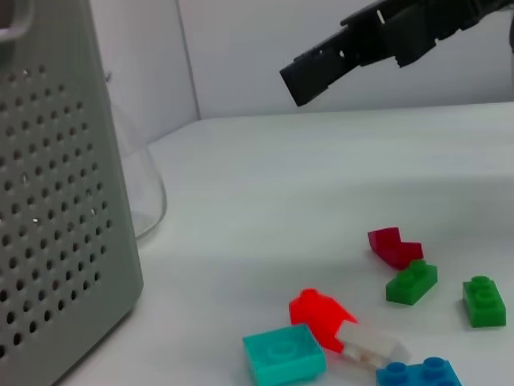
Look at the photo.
Of the pair the green block at (412, 283) and the dark red block at (385, 241), the one farther out is the dark red block.
The straight-line distance between the dark red block at (385, 241) and the green block at (412, 283) is 0.063 m.
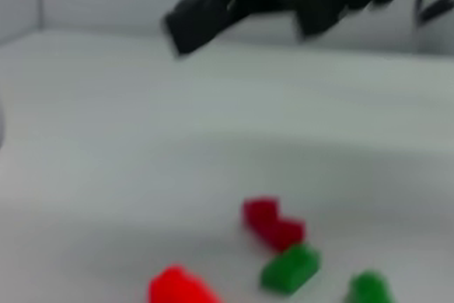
The straight-line distance between the red block at (180, 291) and the green block at (285, 275) is 0.056 m.
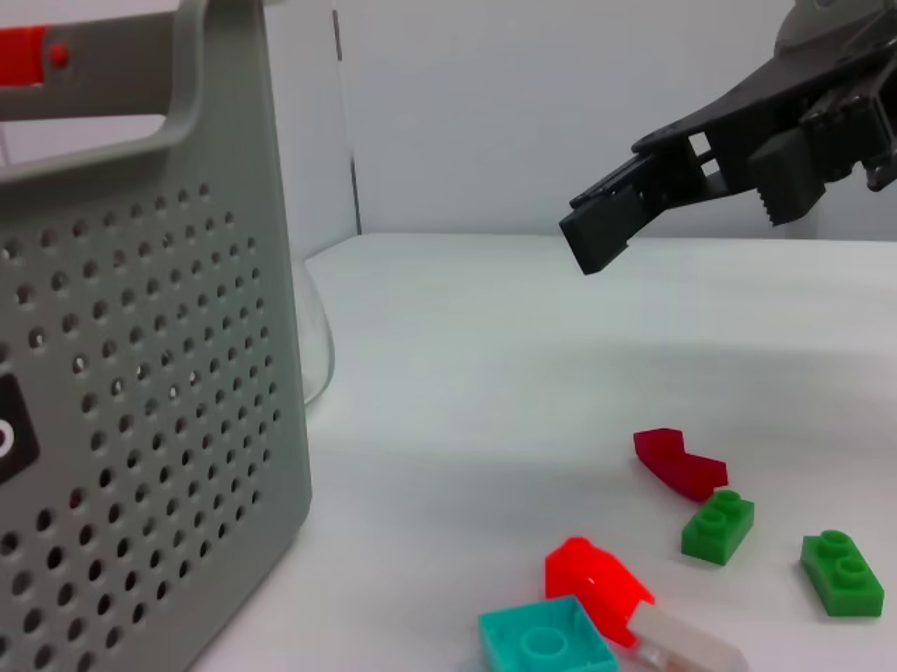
The straight-line distance between the red block at (580, 570) and the green block at (848, 588) is 0.082 m.
